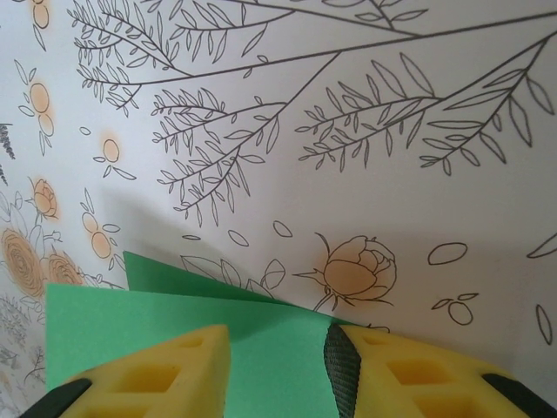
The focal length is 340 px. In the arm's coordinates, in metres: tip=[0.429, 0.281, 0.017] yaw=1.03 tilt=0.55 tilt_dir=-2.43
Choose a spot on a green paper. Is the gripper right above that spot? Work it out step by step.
Green paper: at (96, 326)
Where the gripper would land: (293, 329)
Offset right in the image ≈ -0.058 m
Offset up in the image ≈ -0.004 m
Image right, in the arm's axes = (cos(yaw), sin(yaw)) = (cos(1.03), sin(1.03)) = (0.515, 0.857)
Image up, in the arm's axes = (-sin(yaw), cos(yaw)) = (-0.857, 0.515)
Move = offset right × image right + offset up × image up = -0.058 × (0.515, 0.857) + (-0.004) × (-0.857, 0.515) = (-0.026, -0.052) m
Target = tip + move = (0.429, 0.281) + (-0.026, -0.052) = (0.403, 0.229) m
Distance to move = √((-0.026)² + (-0.052)²) = 0.058 m
Lined up (within 0.02 m)? 0.058 ≥ 0.02, so no
